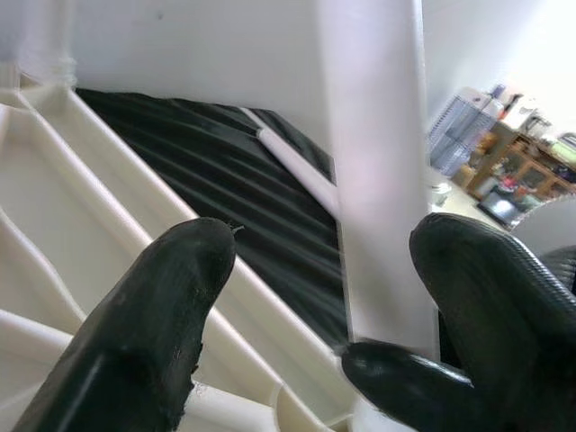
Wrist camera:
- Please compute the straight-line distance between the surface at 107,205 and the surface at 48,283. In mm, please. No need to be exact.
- 100 millimeters.
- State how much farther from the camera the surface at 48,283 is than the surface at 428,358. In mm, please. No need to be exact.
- 135 millimeters.
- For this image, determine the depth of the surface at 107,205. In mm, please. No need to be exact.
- 334 millimeters.
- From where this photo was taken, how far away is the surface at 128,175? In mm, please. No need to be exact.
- 374 millimeters.
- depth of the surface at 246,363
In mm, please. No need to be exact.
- 267 millimeters.
